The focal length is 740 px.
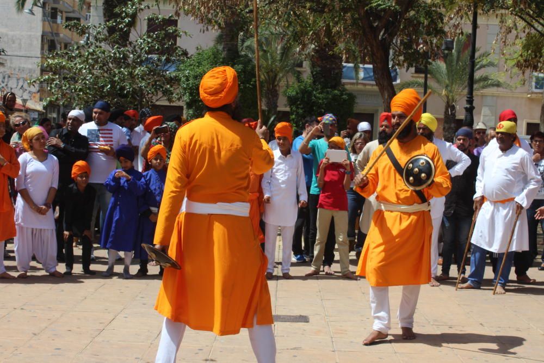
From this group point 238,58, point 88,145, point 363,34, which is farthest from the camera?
point 238,58

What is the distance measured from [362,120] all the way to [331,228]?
30719 mm

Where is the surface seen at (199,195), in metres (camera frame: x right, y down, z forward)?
(-0.46, 0.09, 4.73)

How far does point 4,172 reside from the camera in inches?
347

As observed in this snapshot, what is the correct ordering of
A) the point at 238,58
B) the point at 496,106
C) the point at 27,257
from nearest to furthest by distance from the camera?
the point at 27,257 → the point at 238,58 → the point at 496,106

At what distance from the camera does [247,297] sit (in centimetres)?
471

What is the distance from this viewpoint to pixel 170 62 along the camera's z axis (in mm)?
17062

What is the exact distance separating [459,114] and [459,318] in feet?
110

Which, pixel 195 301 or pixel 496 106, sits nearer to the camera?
pixel 195 301

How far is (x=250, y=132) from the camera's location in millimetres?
4906

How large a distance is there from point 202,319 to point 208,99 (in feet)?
4.66

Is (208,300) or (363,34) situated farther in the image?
(363,34)

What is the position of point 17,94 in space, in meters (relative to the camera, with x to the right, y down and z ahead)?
(-15.58, -5.33, 45.31)

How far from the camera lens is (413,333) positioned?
6.57m

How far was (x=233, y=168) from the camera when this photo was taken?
15.6 feet

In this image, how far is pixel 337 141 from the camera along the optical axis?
32.1 ft

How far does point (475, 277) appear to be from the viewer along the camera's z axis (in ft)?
30.5

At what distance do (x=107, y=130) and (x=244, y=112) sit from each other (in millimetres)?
16758

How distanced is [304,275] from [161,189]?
7.41ft

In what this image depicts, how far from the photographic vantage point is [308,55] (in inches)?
900

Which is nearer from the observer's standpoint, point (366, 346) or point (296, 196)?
point (366, 346)

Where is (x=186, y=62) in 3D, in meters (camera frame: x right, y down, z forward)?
(-2.25, -3.12, 19.45)

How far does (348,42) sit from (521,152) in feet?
24.1
